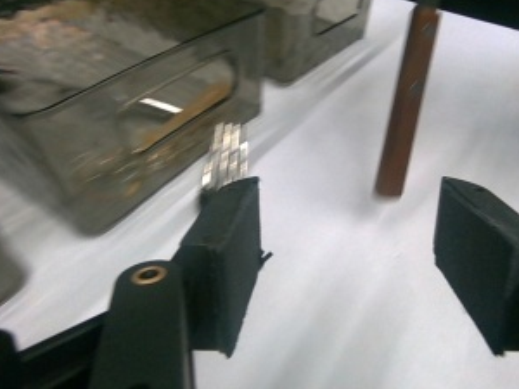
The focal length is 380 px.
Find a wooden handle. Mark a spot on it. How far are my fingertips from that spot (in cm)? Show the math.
Where the fingertips would meet: pixel (346, 206), depth ≈ 11.4 cm
Wooden handle: pixel (426, 16), depth ≈ 17.8 cm
Ahead = object depth − fingertip depth = 17.8 − 11.4 = 6.4 cm
Right of the fingertips ≈ 4.3 cm
Down from the fingertips ≈ -8.6 cm
Total distance = √(ahead² + right² + down²) = √(6.4² + 4.3² + (-8.6)²) = 11.6 cm
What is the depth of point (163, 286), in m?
0.063
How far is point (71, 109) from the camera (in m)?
0.148
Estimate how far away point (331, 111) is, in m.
0.295
